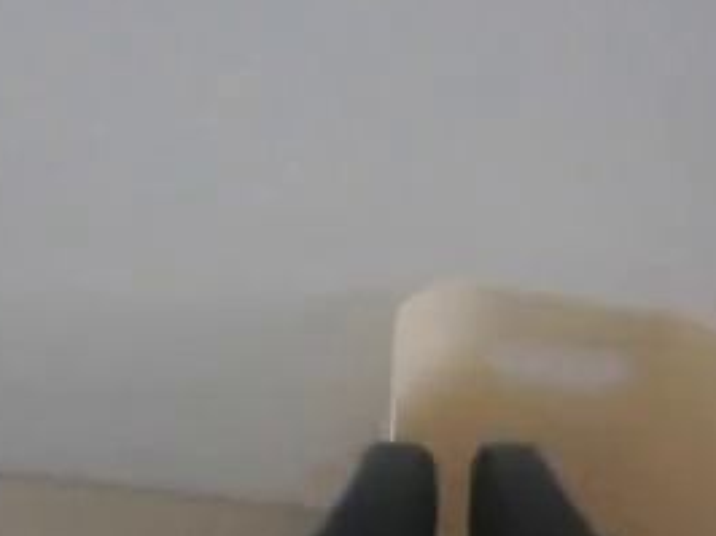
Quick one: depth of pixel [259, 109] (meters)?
0.564 m
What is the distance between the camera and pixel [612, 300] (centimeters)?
60.1 cm
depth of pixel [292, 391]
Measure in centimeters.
63.8 cm
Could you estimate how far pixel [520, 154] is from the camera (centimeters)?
56.6 cm
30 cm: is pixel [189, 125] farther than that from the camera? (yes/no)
yes
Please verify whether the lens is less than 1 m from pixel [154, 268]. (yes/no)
yes
